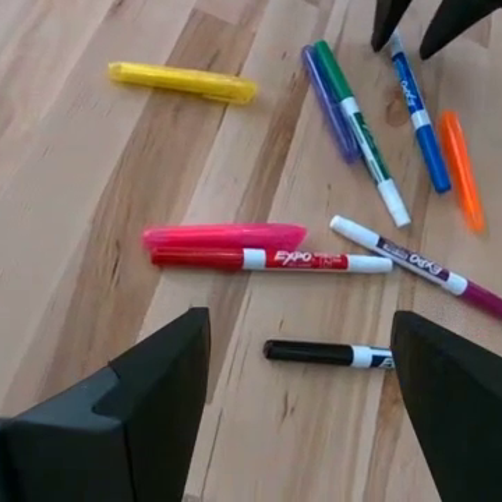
**Question:** If the jaws kept going straight ahead, would they pass within 40 millimetres of the black marker seen at column 357, row 356? Format: JSON
**Answer:** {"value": false}

**Question:** If the jaws kept going straight ahead, would they pass within 33 millimetres of the green marker seen at column 336, row 78? Format: JSON
**Answer:** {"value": false}

**Question:** If the jaws kept going straight ahead, would they pass within 40 millimetres of the blue marker seen at column 426, row 137? Format: JSON
**Answer:** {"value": false}

**Question:** How much approach distance remains between the fingertips and the green marker seen at column 336, row 78? I need it in millimetres. Format: JSON
**Answer:** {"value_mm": 217}

